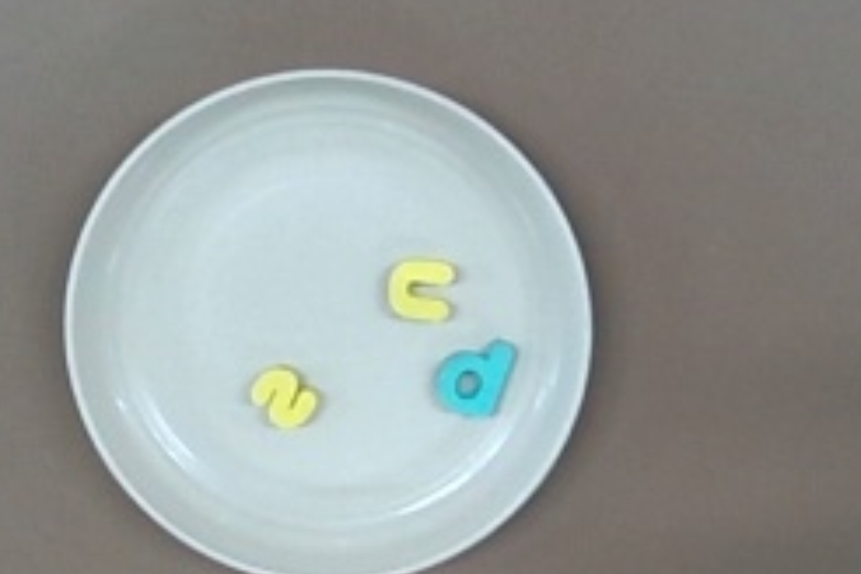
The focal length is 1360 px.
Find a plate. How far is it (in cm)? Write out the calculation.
Location: (327, 285)
Edge pixels: (68, 327), (589, 327)
Span in the image = 589 − 68 = 521 px
Real span ≈ 19.9 cm
Depth = focal length × real span ÷ span in the image = 1360 × 19.9 ÷ 521 = 51.9 cm
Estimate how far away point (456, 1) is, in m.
0.508
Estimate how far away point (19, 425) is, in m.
0.545
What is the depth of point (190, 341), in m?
0.531
